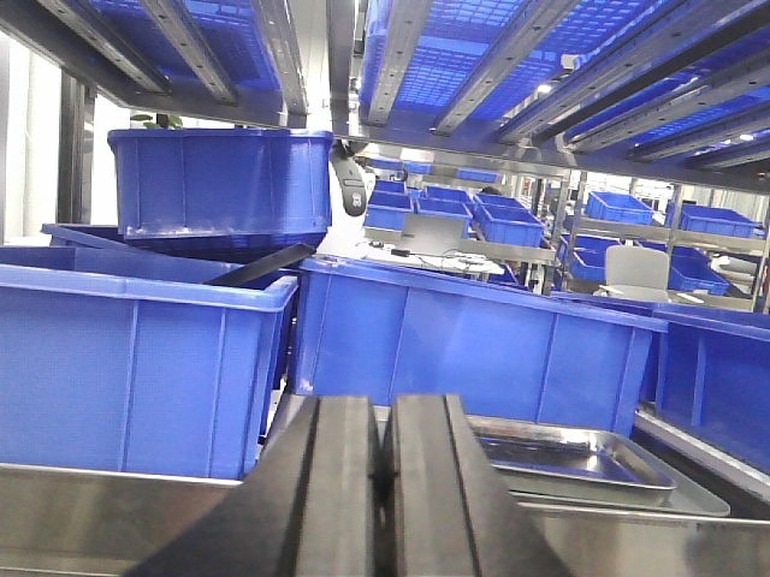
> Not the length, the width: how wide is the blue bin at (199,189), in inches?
7.6 in
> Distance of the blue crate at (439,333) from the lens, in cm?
75.2 cm
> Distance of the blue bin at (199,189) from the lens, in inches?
37.6 in
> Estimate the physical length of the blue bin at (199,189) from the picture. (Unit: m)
0.331 m
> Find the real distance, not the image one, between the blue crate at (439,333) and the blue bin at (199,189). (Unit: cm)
46.7 cm
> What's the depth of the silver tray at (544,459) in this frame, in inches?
26.7 in
